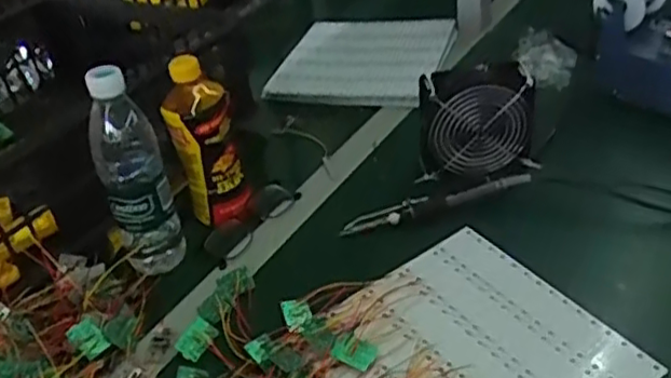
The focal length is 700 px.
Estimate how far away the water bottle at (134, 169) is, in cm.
69.7
